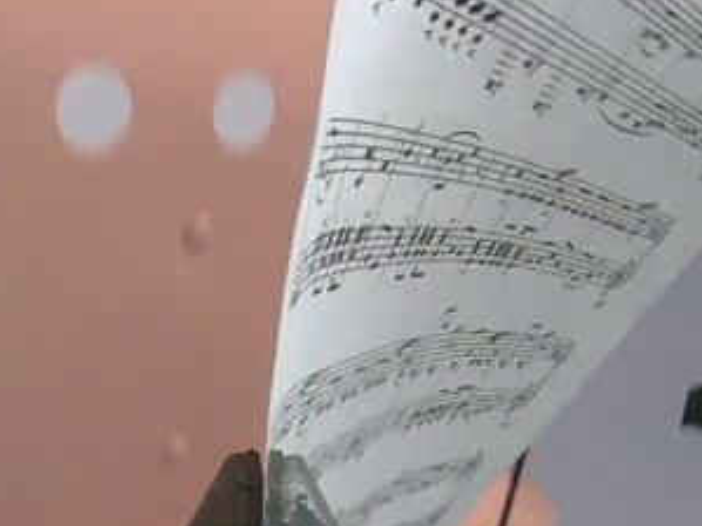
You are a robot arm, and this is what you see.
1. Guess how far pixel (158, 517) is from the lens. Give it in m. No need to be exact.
0.28 meters
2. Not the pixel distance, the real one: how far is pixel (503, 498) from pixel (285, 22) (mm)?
203 millimeters
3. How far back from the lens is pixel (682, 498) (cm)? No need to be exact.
70 centimeters
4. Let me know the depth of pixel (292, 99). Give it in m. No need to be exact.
0.27 meters
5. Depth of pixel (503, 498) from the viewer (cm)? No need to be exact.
38 centimeters
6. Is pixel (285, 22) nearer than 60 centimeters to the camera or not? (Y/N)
Y
